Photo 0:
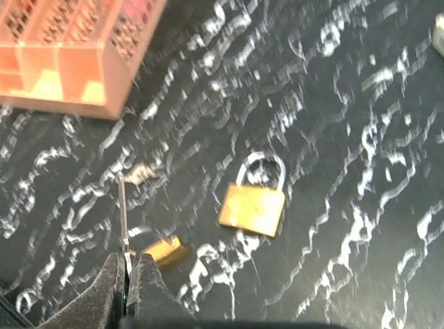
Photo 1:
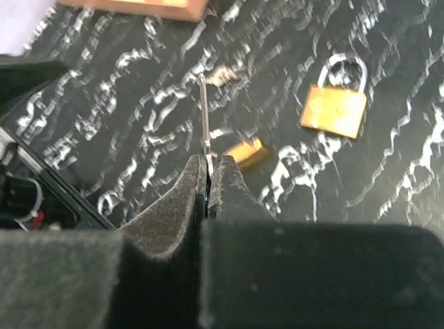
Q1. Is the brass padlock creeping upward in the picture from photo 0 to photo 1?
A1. yes

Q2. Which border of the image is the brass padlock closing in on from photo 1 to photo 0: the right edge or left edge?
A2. left edge

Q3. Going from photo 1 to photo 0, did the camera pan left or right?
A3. right

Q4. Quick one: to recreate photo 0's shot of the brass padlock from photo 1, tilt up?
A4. yes

